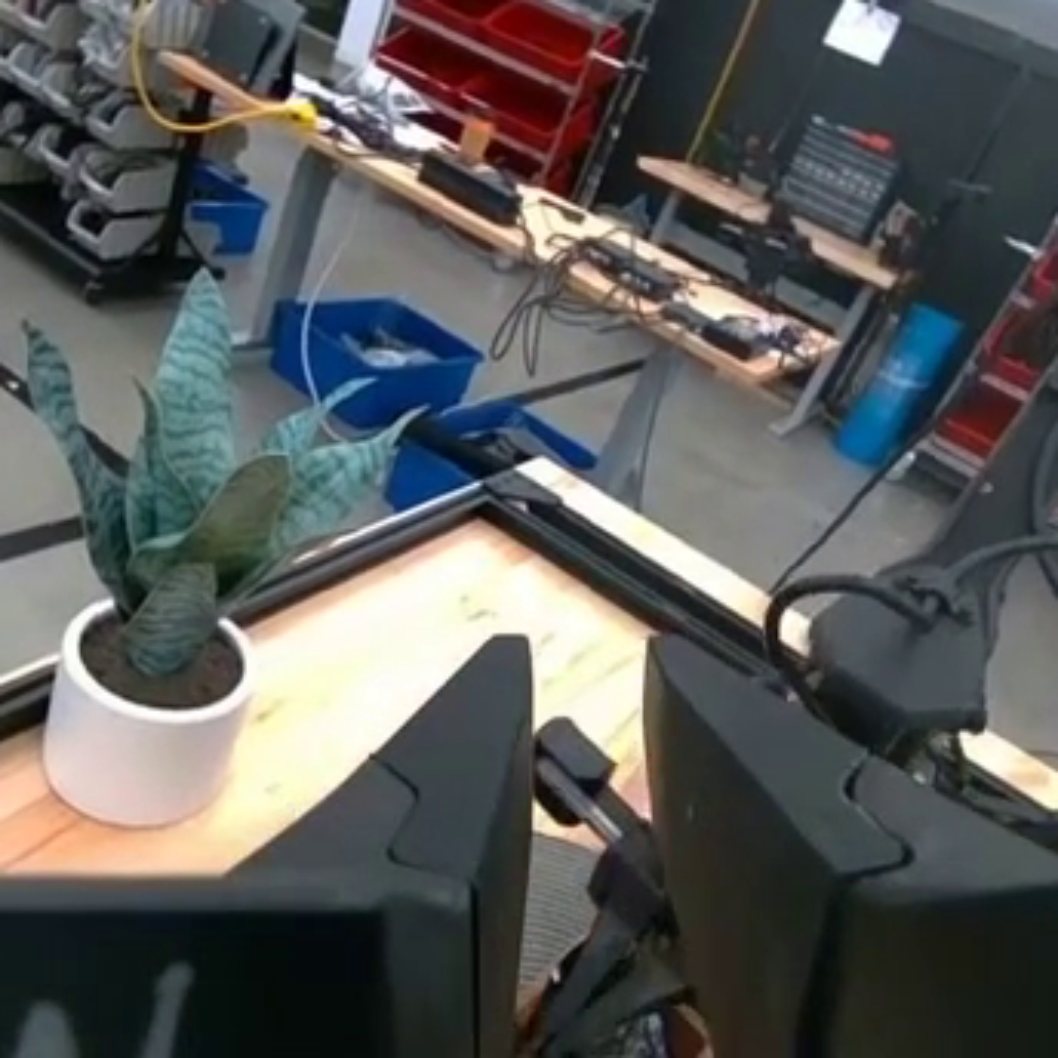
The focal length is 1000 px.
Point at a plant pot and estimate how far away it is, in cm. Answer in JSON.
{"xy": [133, 761], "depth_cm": 46.6}
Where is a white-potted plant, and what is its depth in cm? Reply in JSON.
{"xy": [222, 499], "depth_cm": 38.3}
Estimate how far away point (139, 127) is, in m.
2.841
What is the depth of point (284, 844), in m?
0.064
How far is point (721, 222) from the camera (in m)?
4.410
